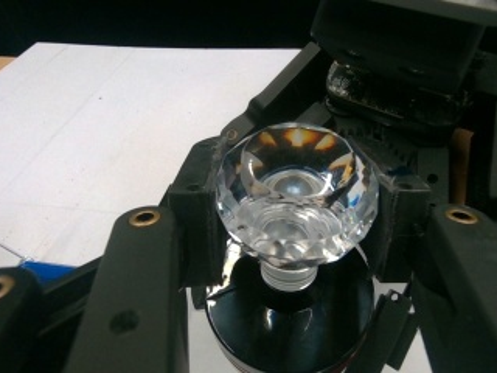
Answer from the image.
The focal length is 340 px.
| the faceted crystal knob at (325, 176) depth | 82 millimetres |
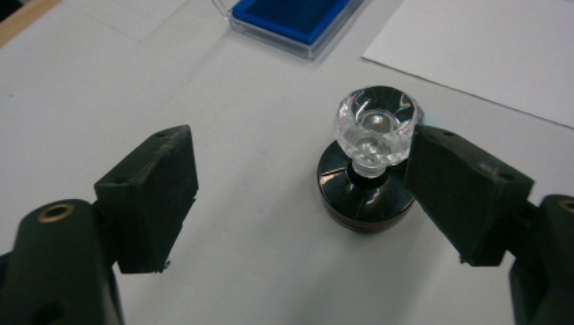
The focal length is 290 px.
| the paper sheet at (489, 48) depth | 202 millimetres |
